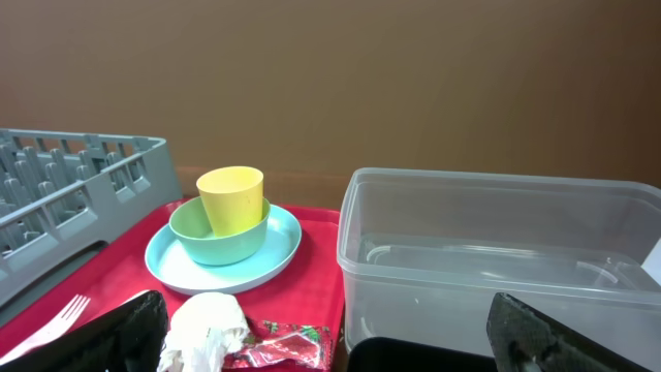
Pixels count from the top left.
Question: Are my finger tips less than 24 inches off from the pale green bowl seen at [212, 249]? Reply YES or NO.
Answer: YES

Question: Give the fingertip-relative position of the white plastic fork seen at [60, 323], gripper frame. [inches] Positive means right and down and forward.
Answer: -9.9, 6.9, 6.1

Question: How far are you from the cup seen at [230, 186]? Measure from the fingertips. [inches]
Answer: 12.6

